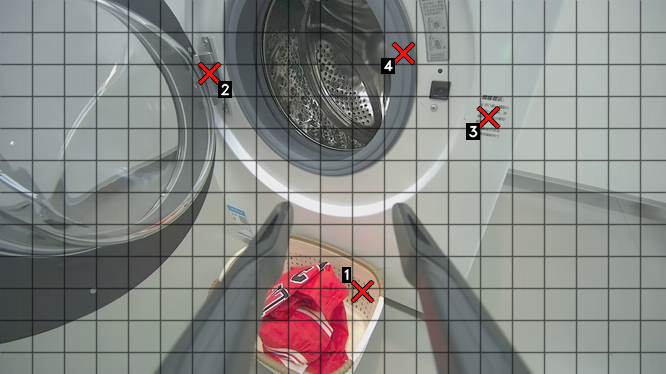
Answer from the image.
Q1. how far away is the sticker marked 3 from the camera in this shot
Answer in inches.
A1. about 10.5 inches

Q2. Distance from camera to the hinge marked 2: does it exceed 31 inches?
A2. no

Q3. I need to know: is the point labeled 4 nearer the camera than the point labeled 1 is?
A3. yes

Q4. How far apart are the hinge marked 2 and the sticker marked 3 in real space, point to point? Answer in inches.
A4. about 17.1 inches

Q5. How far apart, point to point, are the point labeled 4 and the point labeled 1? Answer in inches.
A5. about 16.5 inches

